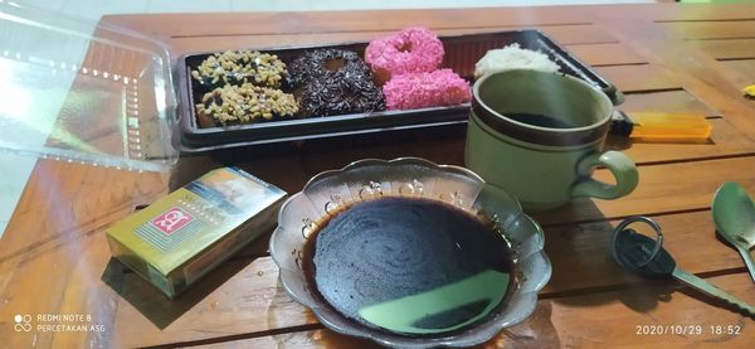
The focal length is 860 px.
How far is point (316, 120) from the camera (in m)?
0.494
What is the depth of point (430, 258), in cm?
43.0
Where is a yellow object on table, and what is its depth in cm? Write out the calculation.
Pixel: (662, 126)
Edges: (612, 125), (711, 129)
Apparent size = √((711 - 612)² + (129 - 125)²) = 99 px
Physical size ≈ 6.3 cm
Depth = focal length × physical size / apparent size = 860 × 6.3 / 99 = 54.7 cm
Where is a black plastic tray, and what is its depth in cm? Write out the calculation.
Pixel: (363, 121)
Edges: (181, 125), (585, 64)
Apparent size = √((585 - 181)² + (125 - 64)²) = 409 px
Physical size ≈ 24.1 cm
Depth = focal length × physical size / apparent size = 860 × 24.1 / 409 = 50.7 cm
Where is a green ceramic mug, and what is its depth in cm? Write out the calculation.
Pixel: (544, 139)
Edges: (472, 102), (636, 185)
Apparent size = √((636 - 472)² + (185 - 102)²) = 184 px
Physical size ≈ 9.8 cm
Depth = focal length × physical size / apparent size = 860 × 9.8 / 184 = 45.8 cm
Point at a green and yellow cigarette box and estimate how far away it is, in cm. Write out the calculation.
Pixel: (195, 228)
Edges: (123, 262), (279, 189)
Apparent size = √((279 - 123)² + (262 - 189)²) = 172 px
Physical size ≈ 8.6 cm
Depth = focal length × physical size / apparent size = 860 × 8.6 / 172 = 43.0 cm
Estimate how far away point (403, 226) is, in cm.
44.7
